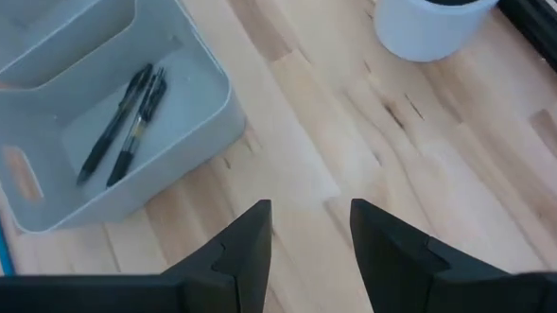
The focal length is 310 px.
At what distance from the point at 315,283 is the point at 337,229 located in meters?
0.051

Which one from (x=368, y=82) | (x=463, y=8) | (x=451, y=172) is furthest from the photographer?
(x=368, y=82)

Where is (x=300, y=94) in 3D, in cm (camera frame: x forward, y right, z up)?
(31.0, 2.2, 6.3)

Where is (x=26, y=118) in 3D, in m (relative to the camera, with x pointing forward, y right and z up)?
(0.286, -0.236, 0.035)

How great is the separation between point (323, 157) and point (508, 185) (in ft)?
0.536

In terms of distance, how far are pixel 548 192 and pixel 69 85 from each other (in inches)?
17.60

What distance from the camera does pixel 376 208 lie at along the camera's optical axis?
0.096 m

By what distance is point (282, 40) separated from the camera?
32.6 cm

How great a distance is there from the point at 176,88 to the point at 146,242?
158 mm

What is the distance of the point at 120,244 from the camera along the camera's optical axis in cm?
30.0

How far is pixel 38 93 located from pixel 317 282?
307mm

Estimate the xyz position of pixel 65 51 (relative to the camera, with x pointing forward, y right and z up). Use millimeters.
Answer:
(272, -189, 93)

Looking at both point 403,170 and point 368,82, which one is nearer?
point 403,170

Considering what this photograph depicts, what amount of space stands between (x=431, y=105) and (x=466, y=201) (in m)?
0.094

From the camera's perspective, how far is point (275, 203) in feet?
0.949

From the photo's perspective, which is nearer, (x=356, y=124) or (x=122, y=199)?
(x=122, y=199)

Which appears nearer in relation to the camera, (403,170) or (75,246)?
(403,170)

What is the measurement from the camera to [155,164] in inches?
9.11

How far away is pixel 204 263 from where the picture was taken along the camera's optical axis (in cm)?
6.3

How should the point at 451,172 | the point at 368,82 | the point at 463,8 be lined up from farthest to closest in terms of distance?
the point at 368,82, the point at 451,172, the point at 463,8

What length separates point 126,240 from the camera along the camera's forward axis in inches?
11.81

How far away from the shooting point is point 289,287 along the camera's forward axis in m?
0.271

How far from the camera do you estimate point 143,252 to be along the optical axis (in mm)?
295
